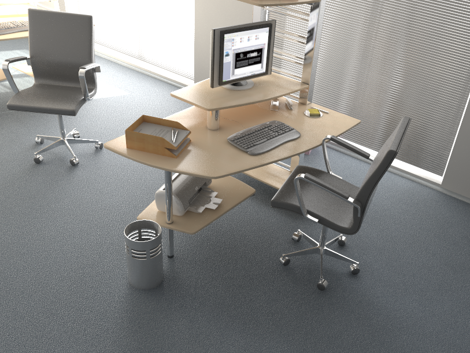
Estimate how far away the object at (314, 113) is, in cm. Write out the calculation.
Opposite edges: (304, 113), (322, 113)
Real span: about 12.6 cm
Apparent span = 322 - 304 = 18 px
Focal length: about 510 px
Depth = focal length * real span / apparent span = 510 * 12.6 / 18 = 357.0 cm
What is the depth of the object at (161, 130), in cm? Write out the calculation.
Opposite edges: (128, 126), (185, 138)
Real span: about 33.9 cm
Apparent span = sqrt((185 - 128)^2 + (138 - 126)^2) = 58 px
Depth = focal length * real span / apparent span = 510 * 33.9 / 58 = 298.1 cm
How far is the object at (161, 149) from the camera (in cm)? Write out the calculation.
Opposite edges: (126, 146), (188, 143)
Real span: about 36.9 cm
Apparent span = sqrt((188 - 126)^2 + (146 - 143)^2) = 62 px
Depth = focal length * real span / apparent span = 510 * 36.9 / 62 = 303.5 cm
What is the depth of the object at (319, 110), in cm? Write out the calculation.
Opposite edges: (311, 107), (328, 113)
Real span: about 13.5 cm
Apparent span = sqrt((328 - 311)^2 + (113 - 107)^2) = 18 px
Depth = focal length * real span / apparent span = 510 * 13.5 / 18 = 382.5 cm
